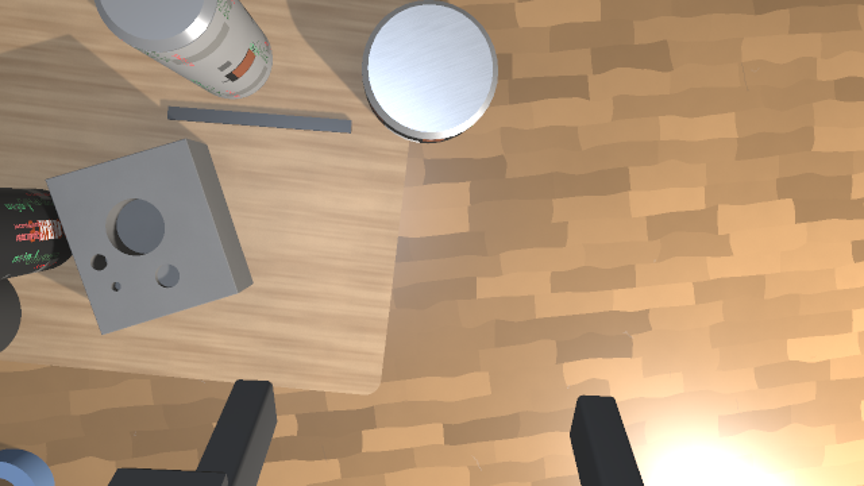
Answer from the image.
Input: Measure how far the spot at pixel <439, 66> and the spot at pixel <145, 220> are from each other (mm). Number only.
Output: 205
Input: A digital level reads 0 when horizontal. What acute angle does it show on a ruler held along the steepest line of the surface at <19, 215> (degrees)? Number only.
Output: 90
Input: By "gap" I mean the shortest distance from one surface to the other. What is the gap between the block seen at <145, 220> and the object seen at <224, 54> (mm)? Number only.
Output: 32
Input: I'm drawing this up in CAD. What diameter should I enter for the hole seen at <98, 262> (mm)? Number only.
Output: 10
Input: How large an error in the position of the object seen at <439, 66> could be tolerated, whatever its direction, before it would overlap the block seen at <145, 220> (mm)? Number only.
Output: 110
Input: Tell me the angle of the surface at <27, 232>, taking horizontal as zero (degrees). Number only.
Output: 90
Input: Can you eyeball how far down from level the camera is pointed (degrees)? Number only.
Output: 84
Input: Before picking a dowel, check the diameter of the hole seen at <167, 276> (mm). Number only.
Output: 14
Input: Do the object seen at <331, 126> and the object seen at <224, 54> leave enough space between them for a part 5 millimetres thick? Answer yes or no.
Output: Yes.
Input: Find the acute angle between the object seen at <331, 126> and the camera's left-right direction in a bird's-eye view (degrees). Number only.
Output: 4
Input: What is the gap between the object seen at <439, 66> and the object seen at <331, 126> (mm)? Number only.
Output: 15
